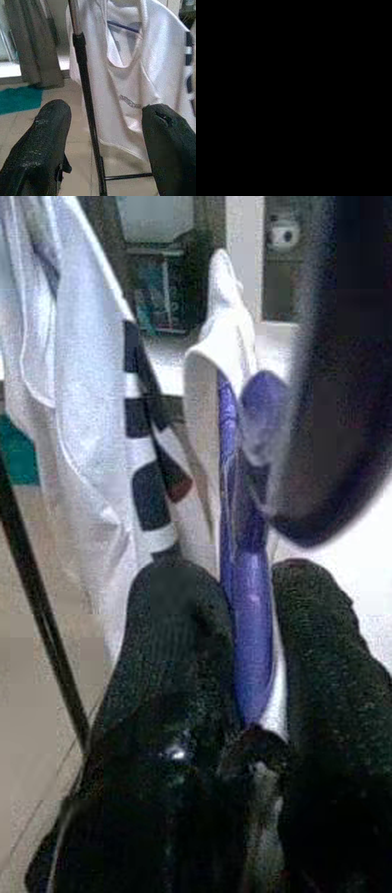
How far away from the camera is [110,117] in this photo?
598 millimetres

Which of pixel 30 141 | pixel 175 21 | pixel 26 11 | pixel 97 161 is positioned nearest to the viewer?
pixel 30 141

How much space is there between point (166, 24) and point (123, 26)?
10.1 centimetres

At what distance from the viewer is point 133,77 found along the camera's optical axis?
468 mm

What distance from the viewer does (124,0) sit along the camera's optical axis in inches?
16.37

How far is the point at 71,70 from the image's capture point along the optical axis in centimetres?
62.8

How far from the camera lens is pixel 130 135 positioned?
61.1cm

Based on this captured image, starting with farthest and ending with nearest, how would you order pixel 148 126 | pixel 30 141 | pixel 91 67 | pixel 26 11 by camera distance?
pixel 26 11 > pixel 91 67 > pixel 148 126 > pixel 30 141

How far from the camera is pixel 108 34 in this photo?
0.472 m

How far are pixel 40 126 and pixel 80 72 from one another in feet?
1.474

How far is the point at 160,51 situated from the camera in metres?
0.407

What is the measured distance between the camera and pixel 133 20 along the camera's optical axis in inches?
16.74

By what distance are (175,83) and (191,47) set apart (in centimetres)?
7.9

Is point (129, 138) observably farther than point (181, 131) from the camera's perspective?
Yes

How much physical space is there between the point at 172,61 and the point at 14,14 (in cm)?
108.7

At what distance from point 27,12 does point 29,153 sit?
50.87 inches

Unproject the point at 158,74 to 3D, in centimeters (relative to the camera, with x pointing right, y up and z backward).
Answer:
(12.7, 4.9, -42.5)

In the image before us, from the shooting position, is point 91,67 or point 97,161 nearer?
point 91,67

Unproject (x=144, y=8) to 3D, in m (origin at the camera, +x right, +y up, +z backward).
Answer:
(0.090, 0.175, -0.393)

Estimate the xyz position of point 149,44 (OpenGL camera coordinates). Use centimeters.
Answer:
(10.5, 10.9, -41.0)

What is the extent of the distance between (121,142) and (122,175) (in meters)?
0.359

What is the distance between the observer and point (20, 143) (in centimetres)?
6.7

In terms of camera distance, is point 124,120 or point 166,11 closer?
point 166,11
